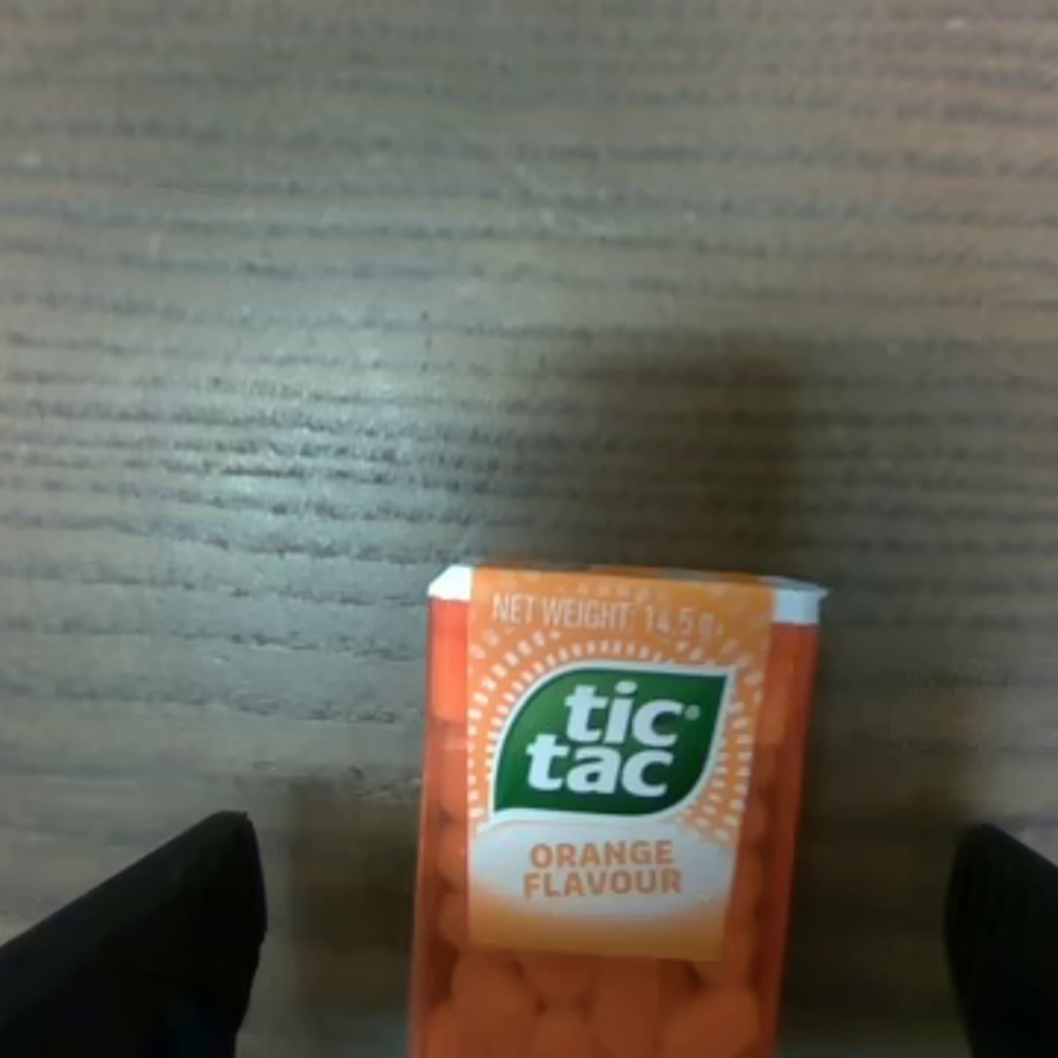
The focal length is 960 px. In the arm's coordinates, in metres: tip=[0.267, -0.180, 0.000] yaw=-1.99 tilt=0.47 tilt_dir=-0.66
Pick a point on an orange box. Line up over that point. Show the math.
Orange box: pixel (621, 853)
Spot straight below the gripper: (587, 884)
Offset right in the image: about 0.002 m
Offset up in the image: about 0.010 m
Image right, in the arm's axes = (cos(yaw), sin(yaw)) = (cos(-1.99), sin(-1.99)) = (-0.407, -0.913)
Image up, in the arm's axes = (-sin(yaw), cos(yaw)) = (0.913, -0.407)
Move = offset right * image right + offset up * image up = 0.002 * (-0.407, -0.913) + 0.010 * (0.913, -0.407) = (0.008, -0.006) m
New position = tip + move = (0.267, -0.180) + (0.008, -0.006) = (0.275, -0.186) m
Distance to move = sqrt(0.008^2 + (-0.006)^2) = 0.010 m
Already lined up (within 0.02 m)? 0.010 < 0.02, so yes
